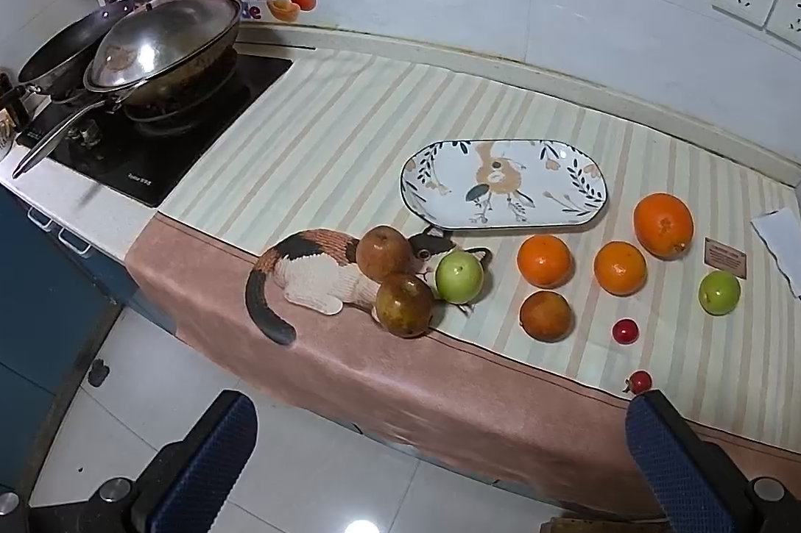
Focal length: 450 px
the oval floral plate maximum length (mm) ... 280
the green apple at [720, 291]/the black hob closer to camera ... green apple
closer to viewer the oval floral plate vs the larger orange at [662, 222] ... larger orange
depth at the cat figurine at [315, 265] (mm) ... 549
